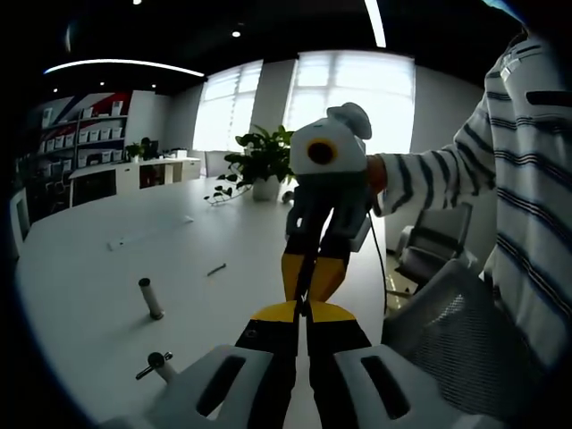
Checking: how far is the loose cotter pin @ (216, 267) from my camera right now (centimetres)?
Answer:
35 centimetres
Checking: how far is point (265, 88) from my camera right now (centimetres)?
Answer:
246 centimetres
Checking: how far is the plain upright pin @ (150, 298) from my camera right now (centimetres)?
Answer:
18 centimetres
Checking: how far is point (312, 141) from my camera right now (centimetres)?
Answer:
16 centimetres
